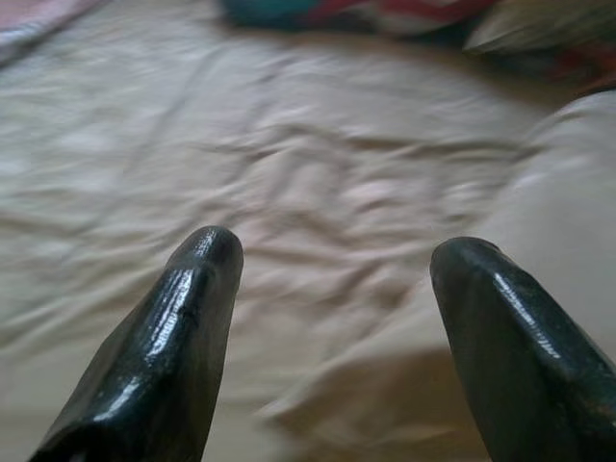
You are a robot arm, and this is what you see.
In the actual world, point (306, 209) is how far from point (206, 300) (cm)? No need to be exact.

41

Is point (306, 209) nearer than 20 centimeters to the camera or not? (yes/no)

No.

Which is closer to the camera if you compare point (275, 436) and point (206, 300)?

point (206, 300)

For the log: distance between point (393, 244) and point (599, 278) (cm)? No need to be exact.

20

